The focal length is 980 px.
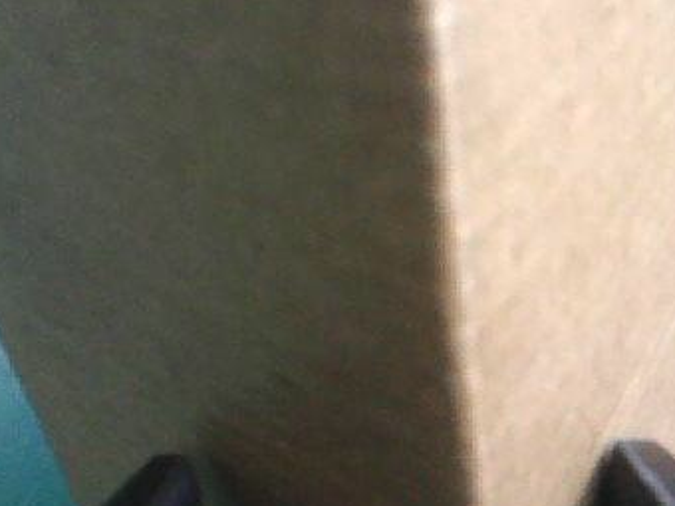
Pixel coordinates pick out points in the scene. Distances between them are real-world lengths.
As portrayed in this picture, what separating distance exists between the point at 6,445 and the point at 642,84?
1.050ft

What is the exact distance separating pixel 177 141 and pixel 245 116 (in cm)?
1.2

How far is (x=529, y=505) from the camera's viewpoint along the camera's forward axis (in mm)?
95

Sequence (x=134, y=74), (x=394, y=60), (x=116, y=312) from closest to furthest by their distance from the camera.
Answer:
(x=394, y=60), (x=134, y=74), (x=116, y=312)

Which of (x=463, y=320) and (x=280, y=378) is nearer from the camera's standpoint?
(x=463, y=320)

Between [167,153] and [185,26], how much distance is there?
0.015 meters

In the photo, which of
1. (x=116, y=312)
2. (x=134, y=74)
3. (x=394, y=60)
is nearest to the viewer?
(x=394, y=60)

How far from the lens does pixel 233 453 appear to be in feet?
0.382

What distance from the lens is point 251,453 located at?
0.112 m

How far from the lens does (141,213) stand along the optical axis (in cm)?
10.1

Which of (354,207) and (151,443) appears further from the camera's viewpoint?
(151,443)

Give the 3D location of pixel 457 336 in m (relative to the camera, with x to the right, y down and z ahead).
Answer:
(0.009, 0.006, 0.075)

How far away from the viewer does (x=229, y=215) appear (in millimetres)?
89

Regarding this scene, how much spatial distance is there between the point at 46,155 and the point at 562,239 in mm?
58

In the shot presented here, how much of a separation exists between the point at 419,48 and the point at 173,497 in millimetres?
62

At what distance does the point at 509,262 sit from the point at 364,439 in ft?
0.078

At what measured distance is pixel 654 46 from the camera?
96 mm

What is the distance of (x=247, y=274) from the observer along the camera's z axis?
0.301ft

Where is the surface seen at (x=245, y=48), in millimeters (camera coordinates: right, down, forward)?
(-7, -15, 75)

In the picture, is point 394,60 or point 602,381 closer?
point 394,60

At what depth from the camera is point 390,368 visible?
8.2 centimetres

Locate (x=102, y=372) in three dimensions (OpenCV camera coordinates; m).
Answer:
(-0.032, 0.016, 0.135)

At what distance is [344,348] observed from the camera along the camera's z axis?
3.37 inches
